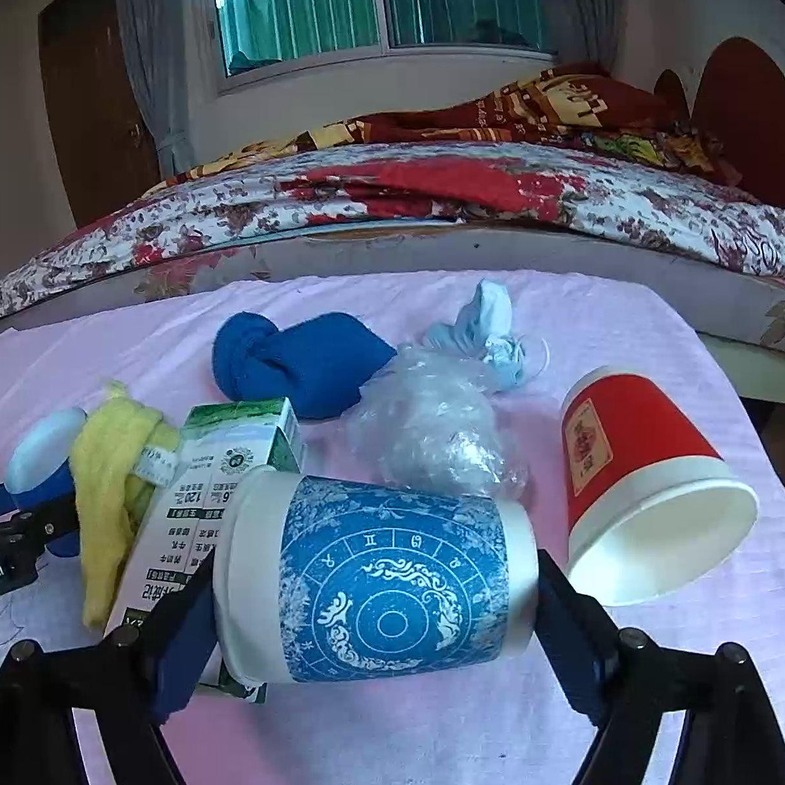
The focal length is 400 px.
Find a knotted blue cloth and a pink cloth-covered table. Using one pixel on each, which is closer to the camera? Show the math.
Knotted blue cloth: at (302, 366), depth ~ 20.9 cm
Pink cloth-covered table: at (439, 764), depth ~ 10.2 cm
Compare the depths: 10.2 < 20.9
Answer: pink cloth-covered table
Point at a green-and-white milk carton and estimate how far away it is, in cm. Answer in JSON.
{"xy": [204, 503], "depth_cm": 14.5}
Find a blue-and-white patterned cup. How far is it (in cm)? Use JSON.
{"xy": [380, 575], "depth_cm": 9.7}
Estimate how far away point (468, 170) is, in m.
0.37
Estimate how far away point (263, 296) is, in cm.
36.0
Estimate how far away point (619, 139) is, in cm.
71.6
